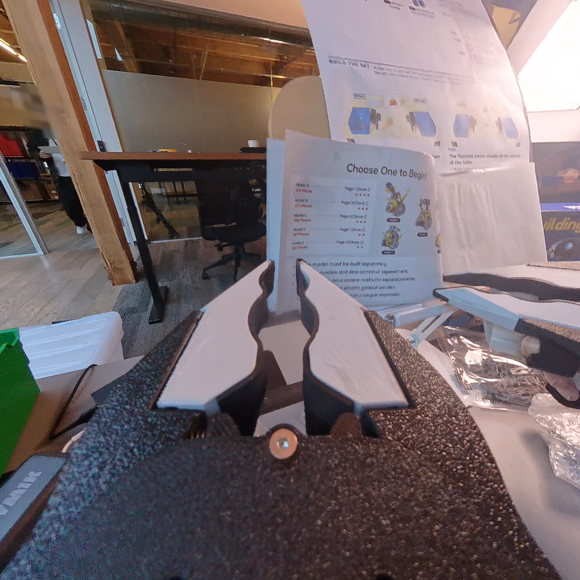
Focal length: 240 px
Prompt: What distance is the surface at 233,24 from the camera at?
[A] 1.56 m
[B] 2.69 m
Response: [B] 2.69 m

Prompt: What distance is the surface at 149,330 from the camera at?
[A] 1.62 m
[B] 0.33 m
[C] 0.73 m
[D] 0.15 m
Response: [A] 1.62 m

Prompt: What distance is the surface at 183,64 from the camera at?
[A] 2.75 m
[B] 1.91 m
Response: [A] 2.75 m

